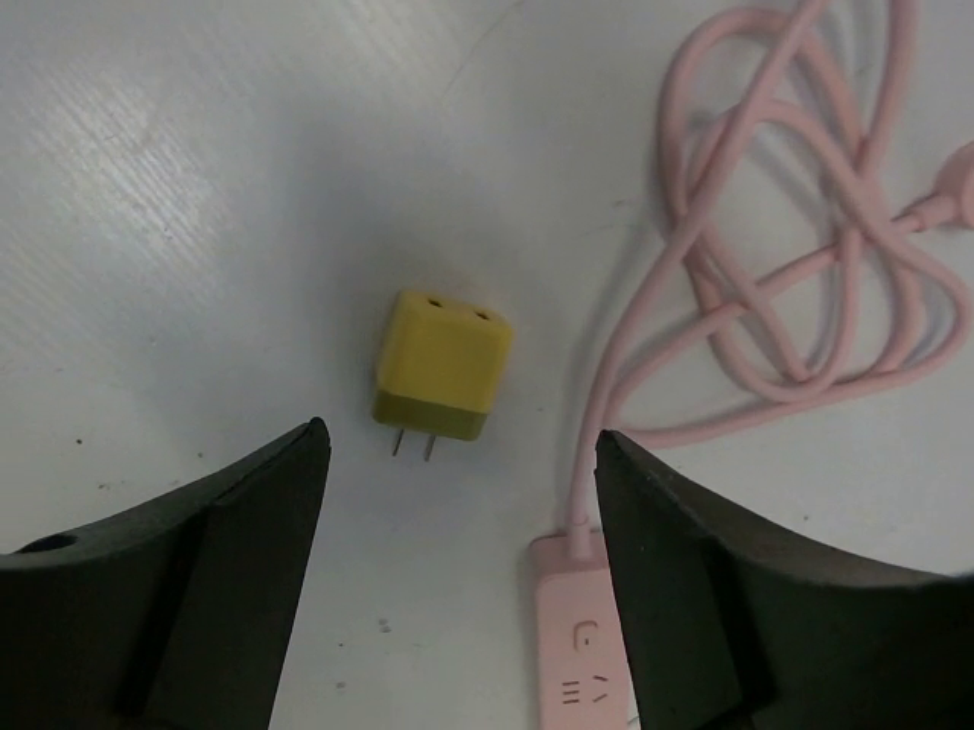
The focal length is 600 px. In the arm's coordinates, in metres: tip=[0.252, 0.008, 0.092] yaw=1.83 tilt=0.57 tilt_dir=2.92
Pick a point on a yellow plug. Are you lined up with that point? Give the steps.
Yellow plug: pixel (445, 345)
Where the gripper would land: (420, 361)
Gap right in the picture ≈ 0.008 m
Gap up in the picture ≈ 0.005 m
Picture right, in the arm's axes = (cos(yaw), sin(yaw)) = (cos(1.83), sin(1.83)) = (-0.256, 0.967)
Picture up, in the arm's axes = (-sin(yaw), cos(yaw)) = (-0.967, -0.256)
Move = gap right × picture right + gap up × picture up = 0.008 × (-0.256, 0.967) + 0.005 × (-0.967, -0.256) = (-0.007, 0.006) m
Target = tip + move = (0.252, 0.008) + (-0.007, 0.006) = (0.245, 0.014) m
Distance to move = √((-0.007)² + 0.006²) = 0.009 m
Lined up (within 0.02 m)? 0.009 < 0.02, so yes
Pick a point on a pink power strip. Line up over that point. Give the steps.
Pink power strip: pixel (583, 669)
Where the gripper would land: (420, 361)
Gap right in the picture ≈ 0.071 m
Gap up in the picture ≈ -0.162 m
Picture right, in the arm's axes = (cos(yaw), sin(yaw)) = (cos(1.83), sin(1.83)) = (-0.256, 0.967)
Picture up, in the arm's axes = (-sin(yaw), cos(yaw)) = (-0.967, -0.256)
Move = gap right × picture right + gap up × picture up = 0.071 × (-0.256, 0.967) + (-0.162) × (-0.967, -0.256) = (0.138, 0.110) m
Target = tip + move = (0.252, 0.008) + (0.138, 0.110) = (0.390, 0.118) m
Distance to move = √(0.138² + 0.110²) = 0.176 m
Lined up to begin with (within 0.02 m)? 0.176 ≥ 0.02, so no
